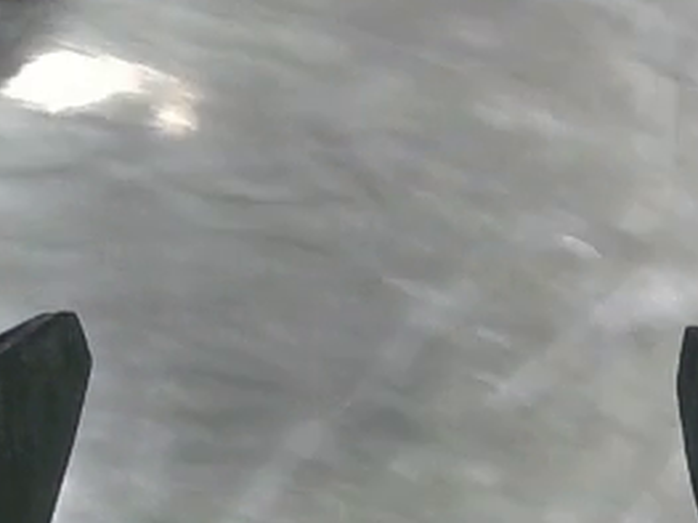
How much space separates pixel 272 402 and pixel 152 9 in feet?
0.458

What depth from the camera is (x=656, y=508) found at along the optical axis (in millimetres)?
409

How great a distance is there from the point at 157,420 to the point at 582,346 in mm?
159

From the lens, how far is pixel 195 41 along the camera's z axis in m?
0.347

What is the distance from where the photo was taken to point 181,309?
0.358 metres

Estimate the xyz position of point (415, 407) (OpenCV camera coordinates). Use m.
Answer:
(0.025, 0.053, 0.381)

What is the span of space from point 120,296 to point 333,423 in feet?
0.285

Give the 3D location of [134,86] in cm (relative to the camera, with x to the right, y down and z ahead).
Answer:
(-7.0, -5.8, 34.5)

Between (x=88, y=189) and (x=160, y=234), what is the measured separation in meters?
0.027

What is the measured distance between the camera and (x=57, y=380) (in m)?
0.144

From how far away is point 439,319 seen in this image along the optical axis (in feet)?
1.243

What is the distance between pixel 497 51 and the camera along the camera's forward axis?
1.217ft

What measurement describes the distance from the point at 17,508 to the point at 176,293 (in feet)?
0.746

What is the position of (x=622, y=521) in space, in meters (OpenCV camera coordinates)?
(0.108, 0.102, 0.407)

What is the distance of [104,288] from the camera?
35.1 cm

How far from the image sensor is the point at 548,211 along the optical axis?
0.383m

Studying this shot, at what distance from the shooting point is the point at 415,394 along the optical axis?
0.381 metres

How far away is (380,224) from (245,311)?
5.6 centimetres
